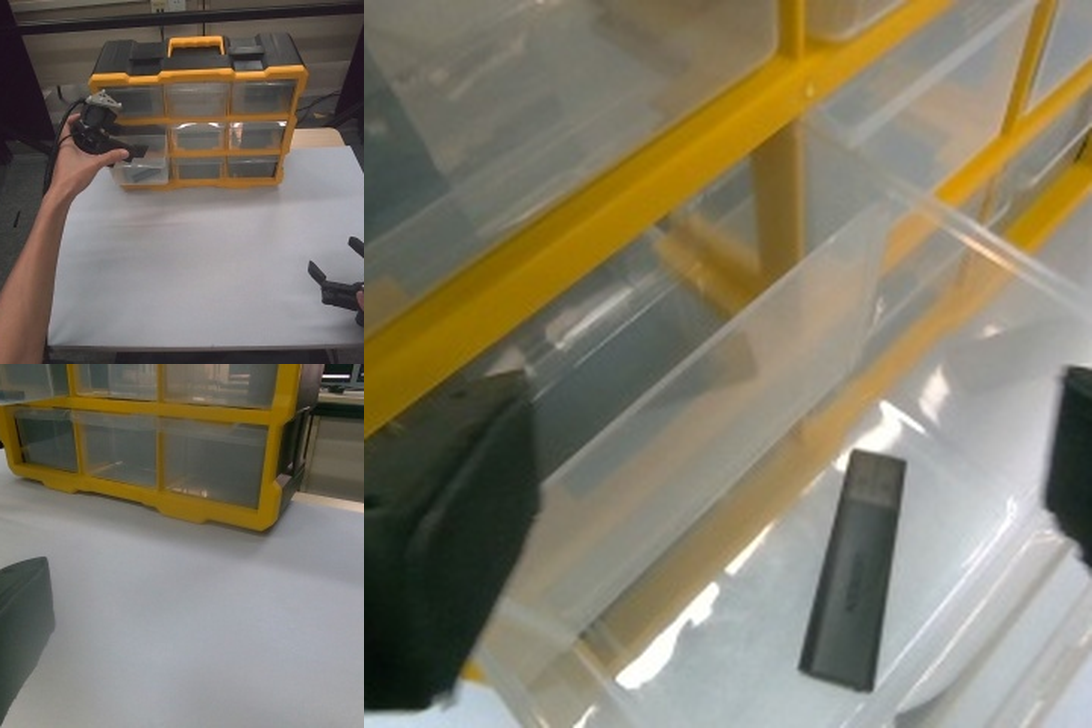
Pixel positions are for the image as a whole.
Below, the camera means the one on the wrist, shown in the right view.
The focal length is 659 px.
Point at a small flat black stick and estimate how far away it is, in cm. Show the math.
Position in the image: (854, 568)
Opposite edges: (835, 684), (874, 453)
Span in pixels = sqrt((874 - 835)^2 + (684 - 453)^2) = 234 px
Real span: about 5.8 cm
Depth = focal length * real span / span in pixels = 659 * 5.8 / 234 = 16.3 cm
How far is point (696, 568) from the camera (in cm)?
27.9
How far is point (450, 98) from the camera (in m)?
0.094
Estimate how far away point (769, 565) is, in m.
0.291
